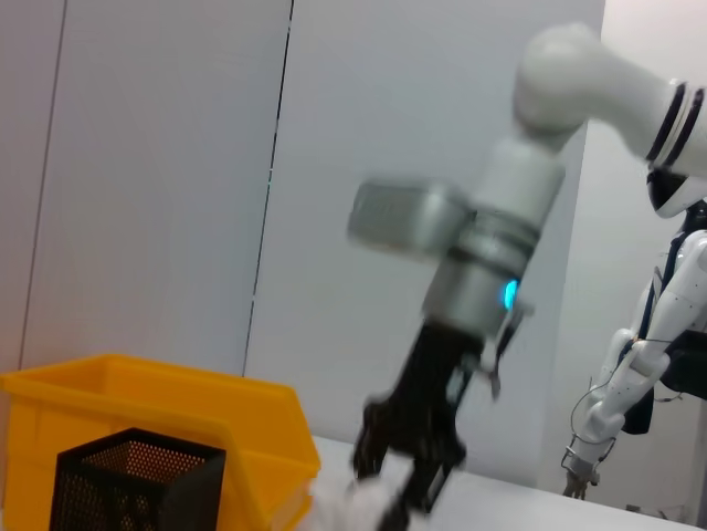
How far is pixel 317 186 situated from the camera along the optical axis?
88.8cm

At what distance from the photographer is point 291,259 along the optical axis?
901 millimetres

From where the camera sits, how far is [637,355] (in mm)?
1878

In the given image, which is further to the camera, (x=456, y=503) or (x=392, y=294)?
(x=392, y=294)

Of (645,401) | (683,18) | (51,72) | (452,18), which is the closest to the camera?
(51,72)

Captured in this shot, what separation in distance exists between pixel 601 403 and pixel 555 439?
0.75m

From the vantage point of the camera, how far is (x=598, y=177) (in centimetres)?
261.1

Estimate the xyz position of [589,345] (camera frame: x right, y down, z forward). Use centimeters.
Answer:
(93.7, 29.8, 261.2)

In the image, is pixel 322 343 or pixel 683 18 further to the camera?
pixel 683 18

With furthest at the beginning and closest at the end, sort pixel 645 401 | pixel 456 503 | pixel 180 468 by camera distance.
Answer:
pixel 645 401 → pixel 456 503 → pixel 180 468

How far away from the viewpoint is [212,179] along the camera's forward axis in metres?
0.77

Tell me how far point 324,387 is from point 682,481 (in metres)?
2.02

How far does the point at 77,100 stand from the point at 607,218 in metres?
2.37

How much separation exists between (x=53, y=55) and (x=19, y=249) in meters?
0.15

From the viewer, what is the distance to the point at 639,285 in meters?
2.54

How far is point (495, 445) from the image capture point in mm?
836

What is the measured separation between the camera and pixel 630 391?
189.3cm

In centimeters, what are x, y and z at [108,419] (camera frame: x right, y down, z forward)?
(-16.6, 10.6, 47.5)

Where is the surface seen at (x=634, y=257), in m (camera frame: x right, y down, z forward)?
(1.083, -0.043, 2.551)

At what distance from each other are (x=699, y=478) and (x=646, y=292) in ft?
1.89

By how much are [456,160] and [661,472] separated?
2.07 meters

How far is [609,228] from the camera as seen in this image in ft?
8.50

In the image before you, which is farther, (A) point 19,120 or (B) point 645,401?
(B) point 645,401
